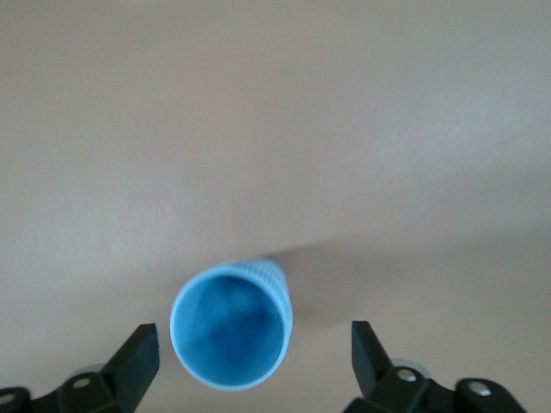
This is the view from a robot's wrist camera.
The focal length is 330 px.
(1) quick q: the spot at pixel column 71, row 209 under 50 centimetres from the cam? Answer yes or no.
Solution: yes
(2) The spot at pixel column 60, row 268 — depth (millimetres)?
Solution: Around 371 millimetres.
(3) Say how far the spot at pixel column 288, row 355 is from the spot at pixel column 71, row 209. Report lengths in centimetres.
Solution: Around 28.7 centimetres.
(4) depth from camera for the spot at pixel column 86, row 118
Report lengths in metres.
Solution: Roughly 0.364 metres from the viewpoint.
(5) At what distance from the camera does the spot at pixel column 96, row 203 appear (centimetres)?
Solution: Close to 36.4 centimetres.
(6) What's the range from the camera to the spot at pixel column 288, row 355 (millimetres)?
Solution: Looks like 350 millimetres.
